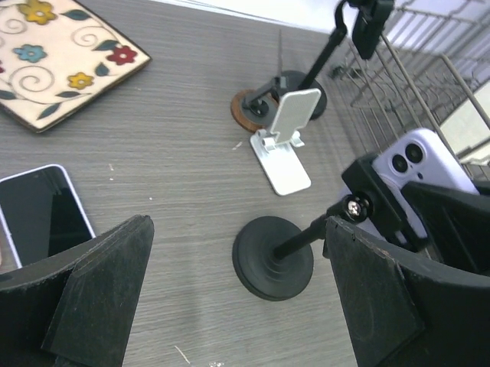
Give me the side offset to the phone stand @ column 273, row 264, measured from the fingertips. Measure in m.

0.040 metres to the right

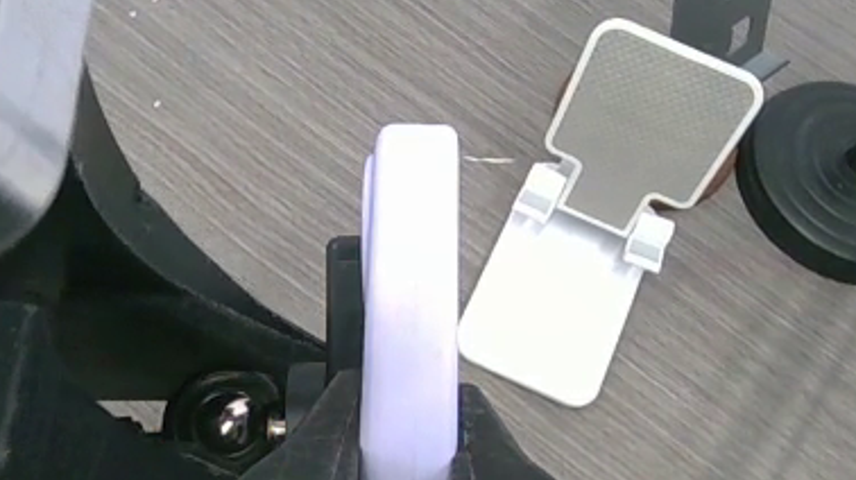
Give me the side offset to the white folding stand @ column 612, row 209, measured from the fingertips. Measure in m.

0.081 metres to the right

